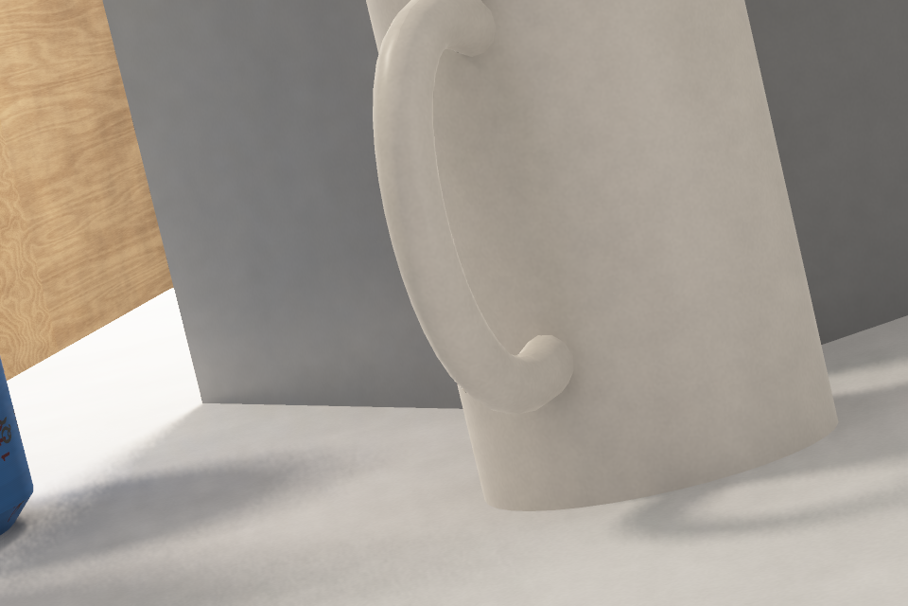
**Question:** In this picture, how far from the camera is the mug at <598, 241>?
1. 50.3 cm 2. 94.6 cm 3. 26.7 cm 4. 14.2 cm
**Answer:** 1

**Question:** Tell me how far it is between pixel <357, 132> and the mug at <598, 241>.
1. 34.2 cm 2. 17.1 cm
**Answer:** 2

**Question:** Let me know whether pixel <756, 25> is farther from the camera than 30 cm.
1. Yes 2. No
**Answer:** 1

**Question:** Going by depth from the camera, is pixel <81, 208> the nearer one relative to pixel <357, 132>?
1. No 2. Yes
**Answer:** 1

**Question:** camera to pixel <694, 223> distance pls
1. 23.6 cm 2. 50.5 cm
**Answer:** 2

